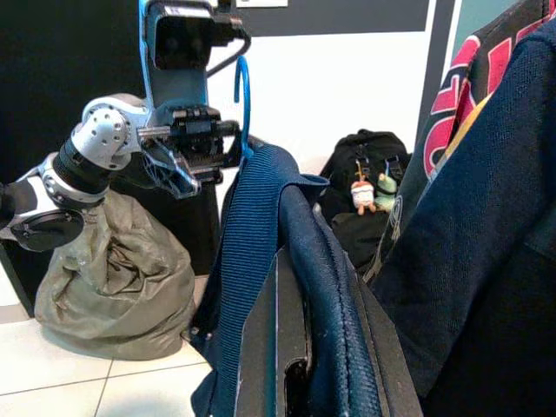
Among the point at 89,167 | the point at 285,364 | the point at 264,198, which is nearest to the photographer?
the point at 285,364

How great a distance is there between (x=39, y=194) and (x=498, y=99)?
40.9 cm

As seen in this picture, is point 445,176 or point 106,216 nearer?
point 445,176

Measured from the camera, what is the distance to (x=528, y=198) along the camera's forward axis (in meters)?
0.173

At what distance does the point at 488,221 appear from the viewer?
7.18 inches

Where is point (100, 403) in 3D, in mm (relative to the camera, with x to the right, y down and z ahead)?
(-480, 562, 959)

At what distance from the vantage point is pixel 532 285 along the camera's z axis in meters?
0.173

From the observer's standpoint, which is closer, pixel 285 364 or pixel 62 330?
pixel 285 364

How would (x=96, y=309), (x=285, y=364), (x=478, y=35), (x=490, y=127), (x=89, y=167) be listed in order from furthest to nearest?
1. (x=96, y=309)
2. (x=89, y=167)
3. (x=478, y=35)
4. (x=490, y=127)
5. (x=285, y=364)

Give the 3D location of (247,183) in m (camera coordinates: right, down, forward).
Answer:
(-0.011, -0.006, 0.130)

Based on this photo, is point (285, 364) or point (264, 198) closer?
point (285, 364)

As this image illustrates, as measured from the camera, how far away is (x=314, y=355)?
66 mm

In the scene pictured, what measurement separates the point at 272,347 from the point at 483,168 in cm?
16.4

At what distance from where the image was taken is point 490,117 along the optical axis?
17.9cm

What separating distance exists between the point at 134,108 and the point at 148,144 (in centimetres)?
10.5

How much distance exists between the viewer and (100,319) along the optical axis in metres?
1.019

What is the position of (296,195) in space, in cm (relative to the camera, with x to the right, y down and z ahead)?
(0.7, -0.1, 11.1)

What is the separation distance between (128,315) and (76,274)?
20.3 centimetres

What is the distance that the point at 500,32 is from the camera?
0.821 feet

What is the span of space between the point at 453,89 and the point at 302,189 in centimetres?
20.1

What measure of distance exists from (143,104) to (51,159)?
4.86 inches

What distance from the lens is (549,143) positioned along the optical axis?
0.537ft

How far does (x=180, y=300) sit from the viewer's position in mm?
1072
